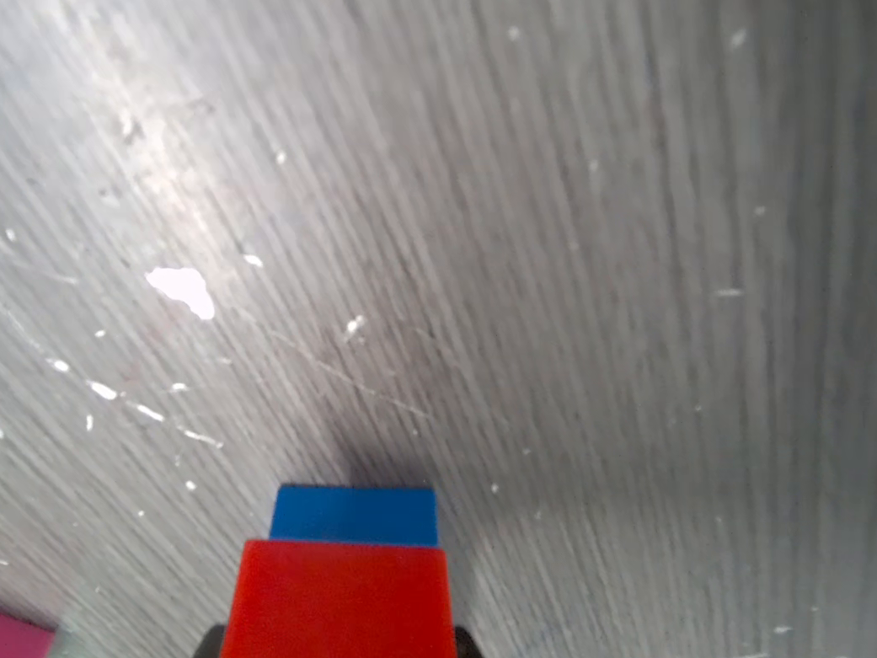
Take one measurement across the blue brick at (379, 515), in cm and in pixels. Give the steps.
True size ≈ 3.0 cm
Edges: (274, 510), (437, 518)
Apparent size = sqrt((437 - 274)^2 + (518 - 510)^2) = 163 px
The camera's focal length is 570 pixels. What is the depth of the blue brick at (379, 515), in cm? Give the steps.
Distance from the camera = focal length * true size / apparent size = 570 * 3.0 / 163 = 10.5 cm
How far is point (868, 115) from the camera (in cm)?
6.5
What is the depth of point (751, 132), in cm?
6.7
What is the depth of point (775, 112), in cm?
6.6
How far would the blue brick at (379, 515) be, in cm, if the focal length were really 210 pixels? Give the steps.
Distance from the camera = focal length * true size / apparent size = 210 * 3.0 / 163 = 3.9 cm
